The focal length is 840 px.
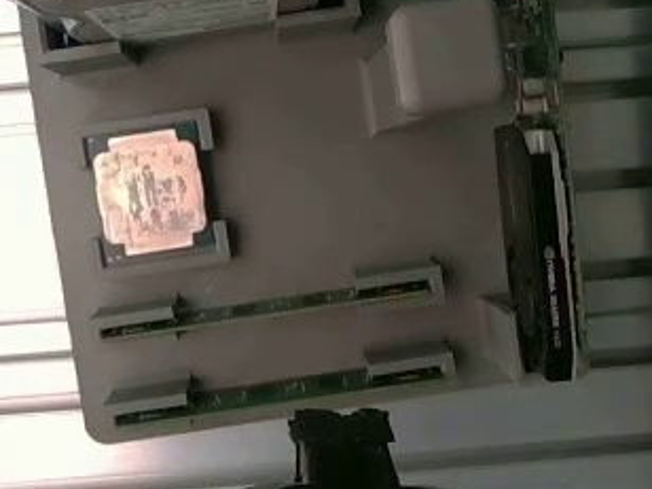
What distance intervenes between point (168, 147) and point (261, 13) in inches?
2.75

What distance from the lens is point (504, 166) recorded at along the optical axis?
12.61 inches

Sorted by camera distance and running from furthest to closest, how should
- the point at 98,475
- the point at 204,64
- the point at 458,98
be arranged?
the point at 98,475, the point at 204,64, the point at 458,98

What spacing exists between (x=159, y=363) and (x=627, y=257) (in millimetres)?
211

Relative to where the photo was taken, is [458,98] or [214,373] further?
[214,373]

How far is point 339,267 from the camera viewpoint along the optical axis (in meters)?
0.361

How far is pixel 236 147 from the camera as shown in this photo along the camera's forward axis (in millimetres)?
353

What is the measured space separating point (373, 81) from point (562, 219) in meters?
0.103

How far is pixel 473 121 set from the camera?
359mm

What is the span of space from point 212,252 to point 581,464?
190 millimetres

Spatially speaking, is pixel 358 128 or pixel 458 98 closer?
pixel 458 98

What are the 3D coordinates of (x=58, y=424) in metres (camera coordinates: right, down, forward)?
(-0.119, 0.080, 0.371)

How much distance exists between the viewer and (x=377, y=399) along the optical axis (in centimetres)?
36.5

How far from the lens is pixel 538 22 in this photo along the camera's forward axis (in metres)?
0.290

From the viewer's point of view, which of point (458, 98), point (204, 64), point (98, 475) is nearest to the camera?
point (458, 98)

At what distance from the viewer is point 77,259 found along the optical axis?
356mm

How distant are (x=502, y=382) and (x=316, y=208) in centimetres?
11.1

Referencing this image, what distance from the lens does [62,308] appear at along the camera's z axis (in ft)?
1.198

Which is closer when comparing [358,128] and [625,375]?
[358,128]

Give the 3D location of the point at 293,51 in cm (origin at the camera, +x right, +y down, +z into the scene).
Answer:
(-1.4, -8.2, 35.1)

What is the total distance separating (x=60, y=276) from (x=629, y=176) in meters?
0.254

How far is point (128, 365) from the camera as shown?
0.361 m

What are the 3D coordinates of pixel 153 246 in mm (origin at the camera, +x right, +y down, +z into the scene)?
(-72, 1, 344)
